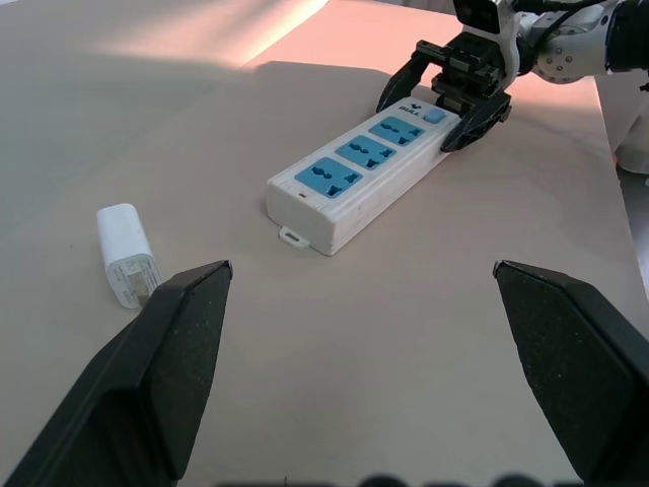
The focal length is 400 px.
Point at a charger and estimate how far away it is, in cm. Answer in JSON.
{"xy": [127, 256], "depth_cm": 20.9}
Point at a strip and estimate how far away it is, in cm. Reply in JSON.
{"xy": [359, 168], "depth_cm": 27.3}
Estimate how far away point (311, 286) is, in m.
0.232
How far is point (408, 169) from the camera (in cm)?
29.0
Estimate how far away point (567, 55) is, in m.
0.345
